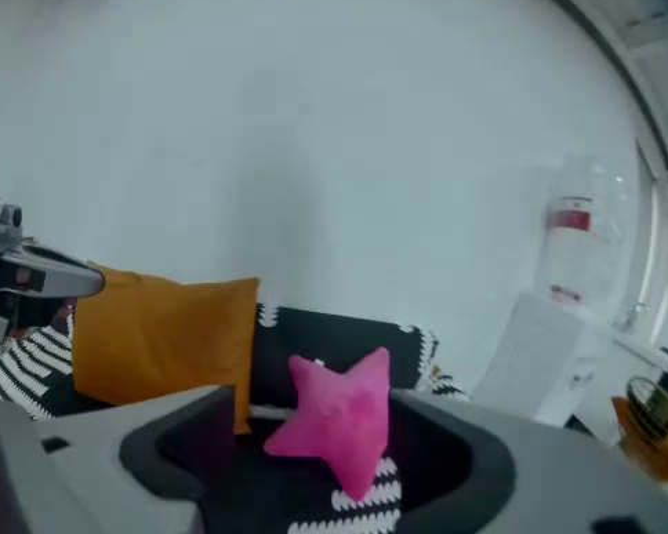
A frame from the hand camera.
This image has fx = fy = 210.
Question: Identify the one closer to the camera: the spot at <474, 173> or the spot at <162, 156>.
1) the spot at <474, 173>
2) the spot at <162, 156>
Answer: 2) the spot at <162, 156>

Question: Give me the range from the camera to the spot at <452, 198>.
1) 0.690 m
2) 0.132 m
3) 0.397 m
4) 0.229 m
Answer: 1) 0.690 m

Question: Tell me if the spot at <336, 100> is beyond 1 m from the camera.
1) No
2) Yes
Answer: 1) No

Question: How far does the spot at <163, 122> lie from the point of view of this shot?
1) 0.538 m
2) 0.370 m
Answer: 1) 0.538 m

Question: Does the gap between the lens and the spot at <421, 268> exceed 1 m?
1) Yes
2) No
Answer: 2) No

